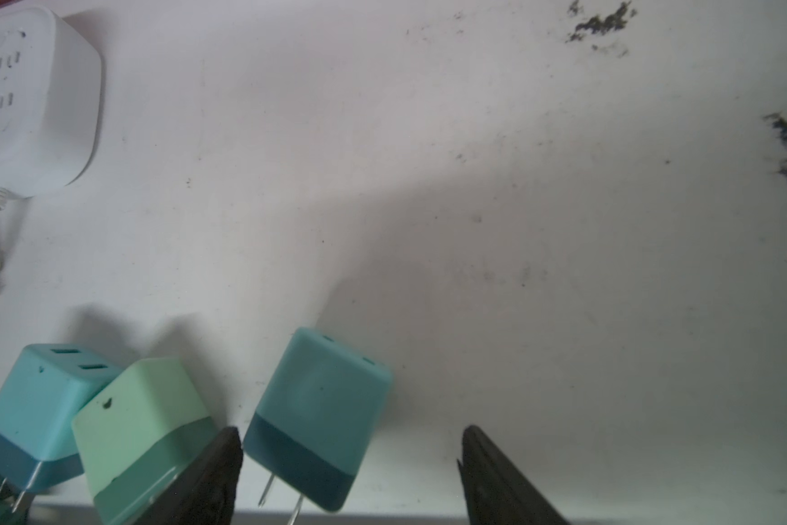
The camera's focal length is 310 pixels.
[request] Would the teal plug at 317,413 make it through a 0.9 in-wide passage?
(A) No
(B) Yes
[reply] A
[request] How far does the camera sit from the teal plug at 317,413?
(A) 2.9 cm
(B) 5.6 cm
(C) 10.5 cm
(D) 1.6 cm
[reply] C
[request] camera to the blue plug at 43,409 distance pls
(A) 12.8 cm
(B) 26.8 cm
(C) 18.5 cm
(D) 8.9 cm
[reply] A
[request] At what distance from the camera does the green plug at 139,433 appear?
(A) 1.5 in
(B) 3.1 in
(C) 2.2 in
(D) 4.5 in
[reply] D
